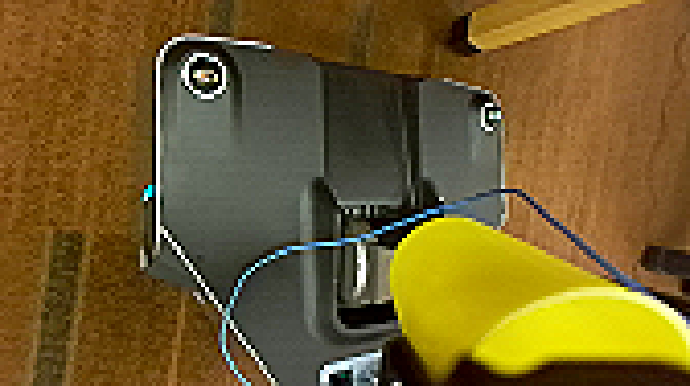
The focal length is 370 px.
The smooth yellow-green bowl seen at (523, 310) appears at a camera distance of 121 millimeters.
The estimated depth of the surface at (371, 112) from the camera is 645 millimeters.
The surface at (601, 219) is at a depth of 1566 millimeters.
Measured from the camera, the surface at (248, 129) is 501 millimeters away.
